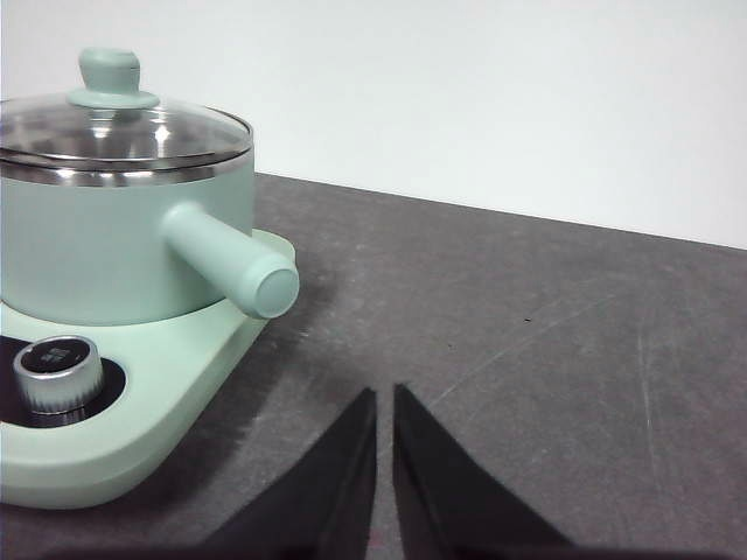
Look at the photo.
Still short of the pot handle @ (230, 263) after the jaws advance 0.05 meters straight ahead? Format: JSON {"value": true}
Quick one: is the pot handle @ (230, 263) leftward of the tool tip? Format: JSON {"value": true}
